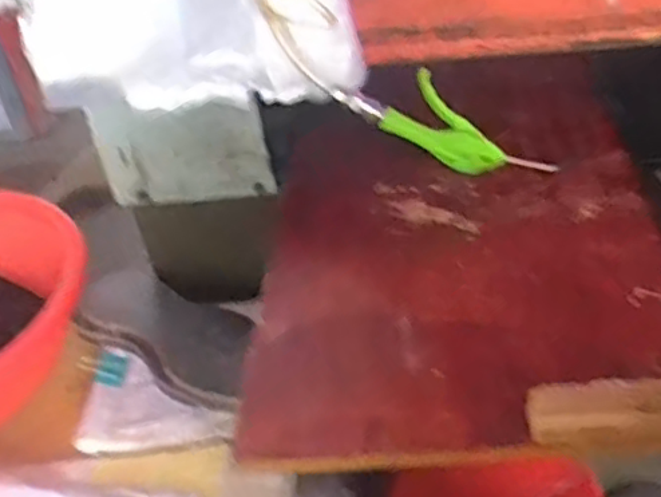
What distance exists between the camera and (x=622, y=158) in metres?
0.763

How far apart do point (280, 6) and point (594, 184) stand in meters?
0.362

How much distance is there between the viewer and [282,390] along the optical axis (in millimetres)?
615

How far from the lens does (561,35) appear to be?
803 millimetres

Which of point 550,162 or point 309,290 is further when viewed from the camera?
point 550,162

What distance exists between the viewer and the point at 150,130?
2.810ft

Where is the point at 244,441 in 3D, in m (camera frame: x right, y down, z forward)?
(-0.064, 0.146, 0.591)

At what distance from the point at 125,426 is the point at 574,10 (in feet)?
2.215

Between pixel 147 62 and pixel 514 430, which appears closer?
pixel 514 430

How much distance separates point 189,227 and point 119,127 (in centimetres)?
15.9

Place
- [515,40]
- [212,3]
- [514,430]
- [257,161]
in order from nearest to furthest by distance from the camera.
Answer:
[514,430] < [212,3] < [515,40] < [257,161]

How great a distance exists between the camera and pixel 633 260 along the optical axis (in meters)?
0.663

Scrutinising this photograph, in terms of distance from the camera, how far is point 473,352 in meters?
0.606

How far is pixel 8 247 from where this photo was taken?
40.53 inches

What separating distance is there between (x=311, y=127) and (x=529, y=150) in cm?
25.9

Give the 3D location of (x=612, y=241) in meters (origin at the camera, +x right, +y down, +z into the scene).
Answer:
(0.267, -0.006, 0.687)

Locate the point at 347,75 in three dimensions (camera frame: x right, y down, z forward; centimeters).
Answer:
(1.7, -17.2, 73.9)

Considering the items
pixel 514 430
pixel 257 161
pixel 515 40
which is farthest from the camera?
pixel 257 161

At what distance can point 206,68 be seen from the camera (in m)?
0.741

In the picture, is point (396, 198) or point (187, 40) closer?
point (187, 40)

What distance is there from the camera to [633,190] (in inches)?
28.53

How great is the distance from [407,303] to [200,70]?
0.308 metres

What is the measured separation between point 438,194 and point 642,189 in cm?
21.2
